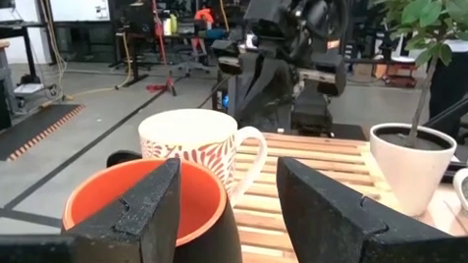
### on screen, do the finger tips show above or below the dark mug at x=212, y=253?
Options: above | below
above

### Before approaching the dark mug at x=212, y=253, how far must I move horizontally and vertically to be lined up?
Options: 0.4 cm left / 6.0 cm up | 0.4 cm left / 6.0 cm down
0.4 cm left / 6.0 cm down

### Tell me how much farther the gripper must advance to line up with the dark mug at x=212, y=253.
2.6 cm

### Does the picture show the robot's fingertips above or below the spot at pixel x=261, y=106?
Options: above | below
below

